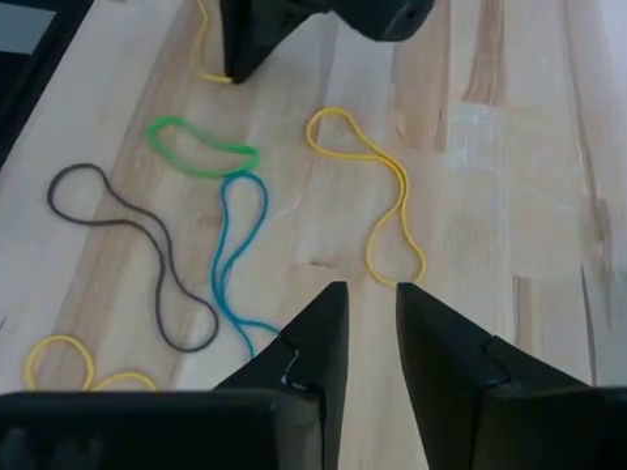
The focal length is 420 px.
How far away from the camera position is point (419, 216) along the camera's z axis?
263mm

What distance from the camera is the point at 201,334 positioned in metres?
0.232

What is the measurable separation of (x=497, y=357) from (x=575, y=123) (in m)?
0.297

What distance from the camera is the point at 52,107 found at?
289mm

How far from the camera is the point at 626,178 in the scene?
27.8 centimetres

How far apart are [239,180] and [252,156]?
0.78 inches

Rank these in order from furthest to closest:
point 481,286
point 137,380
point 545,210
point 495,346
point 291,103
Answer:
point 291,103 > point 545,210 > point 481,286 > point 137,380 > point 495,346

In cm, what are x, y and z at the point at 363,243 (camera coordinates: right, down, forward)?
(3.1, 0.5, 25.5)

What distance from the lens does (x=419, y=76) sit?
0.309 metres

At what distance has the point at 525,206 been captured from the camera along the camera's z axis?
267 millimetres

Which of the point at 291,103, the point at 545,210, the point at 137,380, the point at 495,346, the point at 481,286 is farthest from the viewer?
the point at 291,103

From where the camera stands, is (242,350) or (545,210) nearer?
(242,350)

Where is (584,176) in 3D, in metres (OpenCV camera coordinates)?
(0.186, -0.040, 0.277)

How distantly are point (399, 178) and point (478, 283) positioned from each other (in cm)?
8.3

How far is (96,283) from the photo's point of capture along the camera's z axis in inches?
9.55

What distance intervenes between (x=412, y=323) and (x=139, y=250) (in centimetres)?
20.0

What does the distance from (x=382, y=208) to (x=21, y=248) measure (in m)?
0.210

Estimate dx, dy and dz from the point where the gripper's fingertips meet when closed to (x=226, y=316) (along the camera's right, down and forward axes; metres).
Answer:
(-0.065, 0.027, 0.128)

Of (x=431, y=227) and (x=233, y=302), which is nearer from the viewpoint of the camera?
(x=233, y=302)

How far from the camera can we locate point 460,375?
0.067 meters

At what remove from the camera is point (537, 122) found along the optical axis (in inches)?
11.62

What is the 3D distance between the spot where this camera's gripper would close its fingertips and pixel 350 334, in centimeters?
13.0

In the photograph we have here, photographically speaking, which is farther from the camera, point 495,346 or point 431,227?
point 431,227

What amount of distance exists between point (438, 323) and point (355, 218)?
0.183 m

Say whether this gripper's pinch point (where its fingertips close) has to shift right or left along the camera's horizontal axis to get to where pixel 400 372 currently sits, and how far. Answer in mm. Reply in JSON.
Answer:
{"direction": "right", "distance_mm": 29}

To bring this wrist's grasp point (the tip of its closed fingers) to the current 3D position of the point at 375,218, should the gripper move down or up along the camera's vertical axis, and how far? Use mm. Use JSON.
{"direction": "up", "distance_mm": 28}

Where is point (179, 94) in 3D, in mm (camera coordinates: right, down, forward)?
(-91, -96, 296)
